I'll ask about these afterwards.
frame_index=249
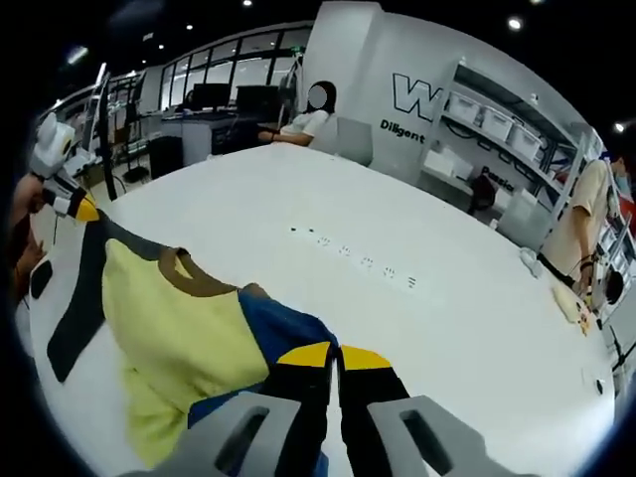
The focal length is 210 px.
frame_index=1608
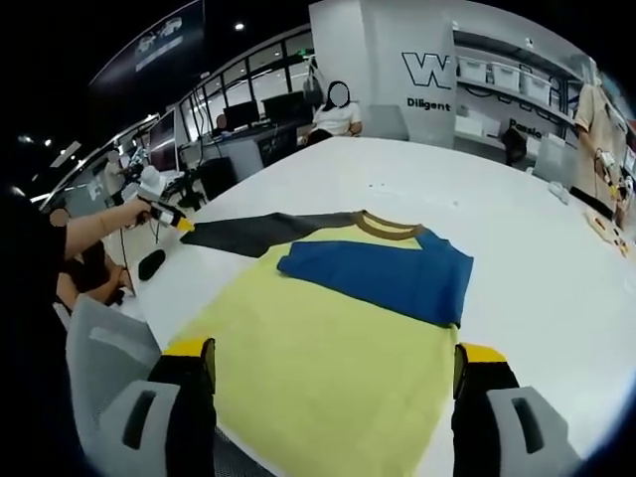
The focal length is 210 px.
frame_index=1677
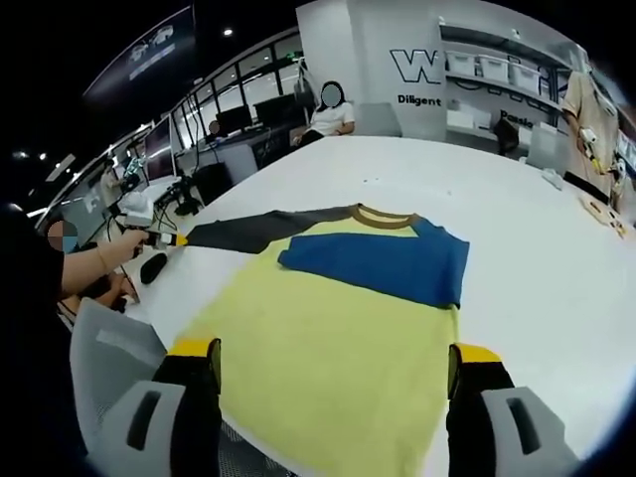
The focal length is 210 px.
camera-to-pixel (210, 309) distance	0.29 m
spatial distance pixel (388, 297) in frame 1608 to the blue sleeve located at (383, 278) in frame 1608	0.03 m
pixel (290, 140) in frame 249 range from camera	1.37 m
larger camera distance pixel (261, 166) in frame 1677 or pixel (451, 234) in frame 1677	pixel (261, 166) in frame 1677
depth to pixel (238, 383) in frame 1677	0.20 m
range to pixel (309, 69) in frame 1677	1.84 m
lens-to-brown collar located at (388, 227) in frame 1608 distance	0.39 m
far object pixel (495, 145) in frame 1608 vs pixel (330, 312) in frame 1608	pixel (495, 145) in frame 1608
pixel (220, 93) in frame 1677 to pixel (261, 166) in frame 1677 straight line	3.35 m
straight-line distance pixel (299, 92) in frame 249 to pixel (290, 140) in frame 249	1.05 m
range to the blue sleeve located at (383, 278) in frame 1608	0.30 m
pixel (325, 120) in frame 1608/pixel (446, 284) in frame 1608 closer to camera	pixel (446, 284) in frame 1608
